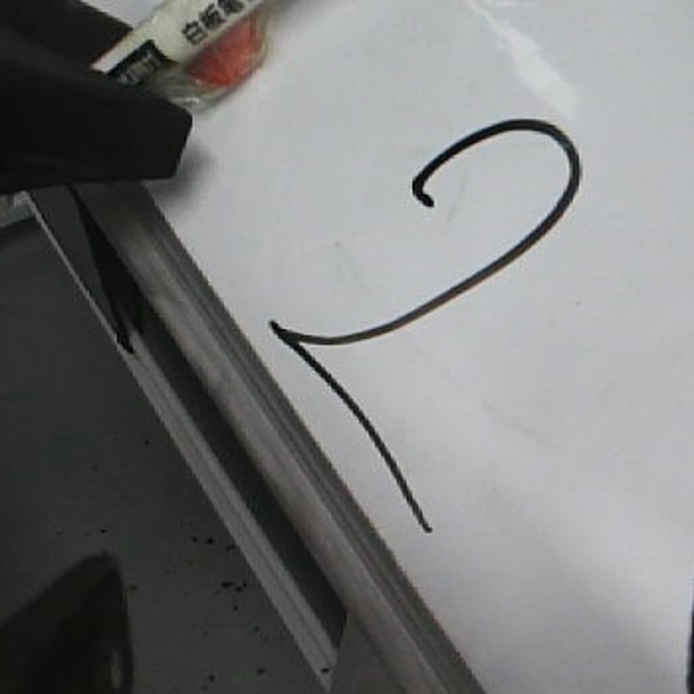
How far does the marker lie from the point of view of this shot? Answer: about 27.1 centimeters
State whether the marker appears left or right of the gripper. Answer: left
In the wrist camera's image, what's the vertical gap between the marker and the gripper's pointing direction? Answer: 6.9 centimeters up
